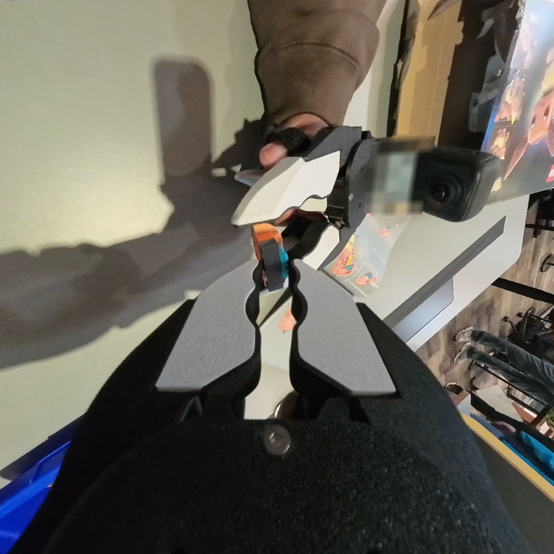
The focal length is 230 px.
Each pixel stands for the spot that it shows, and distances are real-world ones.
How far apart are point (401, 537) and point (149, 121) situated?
296 mm

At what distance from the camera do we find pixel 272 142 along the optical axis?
15.3 cm

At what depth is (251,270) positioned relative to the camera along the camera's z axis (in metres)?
0.12

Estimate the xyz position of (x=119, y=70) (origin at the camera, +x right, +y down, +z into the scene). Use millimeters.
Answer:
(-134, -175, 198)

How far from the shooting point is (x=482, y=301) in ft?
8.47

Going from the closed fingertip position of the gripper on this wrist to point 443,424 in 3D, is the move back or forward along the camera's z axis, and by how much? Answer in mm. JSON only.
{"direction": "back", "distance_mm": 87}

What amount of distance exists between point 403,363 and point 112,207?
0.896 ft

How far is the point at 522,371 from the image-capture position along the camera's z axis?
7.187 ft

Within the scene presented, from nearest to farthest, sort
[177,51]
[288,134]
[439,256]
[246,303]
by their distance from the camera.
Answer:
1. [246,303]
2. [288,134]
3. [177,51]
4. [439,256]

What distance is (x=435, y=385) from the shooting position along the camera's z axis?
0.217 ft

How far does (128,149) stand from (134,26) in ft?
0.30

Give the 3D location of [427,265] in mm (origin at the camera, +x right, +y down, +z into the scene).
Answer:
(314, -24, 486)

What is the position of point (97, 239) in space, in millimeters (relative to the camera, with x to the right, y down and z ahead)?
(-180, -38, 233)

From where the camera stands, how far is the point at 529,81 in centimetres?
30.1

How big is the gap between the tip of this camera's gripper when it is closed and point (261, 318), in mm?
225

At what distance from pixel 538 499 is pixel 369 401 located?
0.52 m

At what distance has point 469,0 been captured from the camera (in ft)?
1.00

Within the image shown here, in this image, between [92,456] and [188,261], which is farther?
[188,261]

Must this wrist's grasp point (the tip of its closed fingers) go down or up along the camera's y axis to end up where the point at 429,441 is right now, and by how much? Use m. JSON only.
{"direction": "down", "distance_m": 0.046}

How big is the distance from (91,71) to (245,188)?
0.515 feet

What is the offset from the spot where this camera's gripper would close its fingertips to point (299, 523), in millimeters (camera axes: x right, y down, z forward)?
(4, 50, -105)

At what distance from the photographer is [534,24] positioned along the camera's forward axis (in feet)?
0.88

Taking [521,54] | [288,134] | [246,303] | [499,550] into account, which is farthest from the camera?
[521,54]

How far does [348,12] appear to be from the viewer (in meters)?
0.18

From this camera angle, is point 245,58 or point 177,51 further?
point 245,58

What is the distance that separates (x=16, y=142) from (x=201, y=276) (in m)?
0.19

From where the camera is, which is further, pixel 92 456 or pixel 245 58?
pixel 245 58
